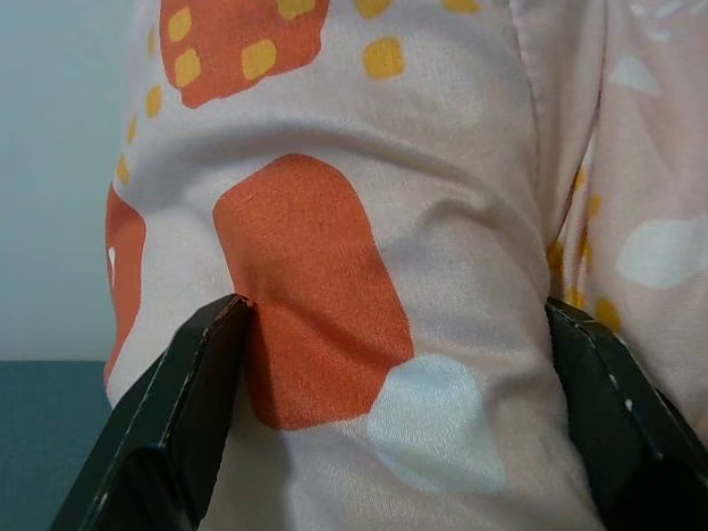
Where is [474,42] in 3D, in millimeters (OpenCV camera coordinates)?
(26, -49, 99)

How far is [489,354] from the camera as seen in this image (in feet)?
0.27

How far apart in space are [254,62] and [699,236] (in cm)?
10.0

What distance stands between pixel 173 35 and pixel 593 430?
13.7cm

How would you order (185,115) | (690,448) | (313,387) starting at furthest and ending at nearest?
(185,115) → (313,387) → (690,448)

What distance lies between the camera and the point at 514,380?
0.264ft

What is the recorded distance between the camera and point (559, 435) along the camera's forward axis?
0.08 meters

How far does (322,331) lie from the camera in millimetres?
91

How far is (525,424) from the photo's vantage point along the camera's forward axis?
0.08 metres

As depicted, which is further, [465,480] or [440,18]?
[440,18]

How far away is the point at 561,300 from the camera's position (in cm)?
11.0

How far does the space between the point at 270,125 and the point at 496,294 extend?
0.195ft

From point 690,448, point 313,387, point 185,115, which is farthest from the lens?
point 185,115

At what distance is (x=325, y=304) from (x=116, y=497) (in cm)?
4.6

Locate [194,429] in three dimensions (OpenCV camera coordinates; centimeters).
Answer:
(-2.7, 2.8, 7.8)

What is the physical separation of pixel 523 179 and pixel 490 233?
0.060 feet

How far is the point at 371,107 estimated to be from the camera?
0.313 feet

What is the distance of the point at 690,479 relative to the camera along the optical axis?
0.212ft

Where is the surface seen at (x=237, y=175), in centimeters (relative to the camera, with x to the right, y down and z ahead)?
(-2.8, -2.2, 11.1)

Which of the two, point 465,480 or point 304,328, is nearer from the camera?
point 465,480

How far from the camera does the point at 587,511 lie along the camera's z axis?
0.250 feet

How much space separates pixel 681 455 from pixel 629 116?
74mm

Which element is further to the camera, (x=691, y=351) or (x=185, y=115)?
(x=185, y=115)
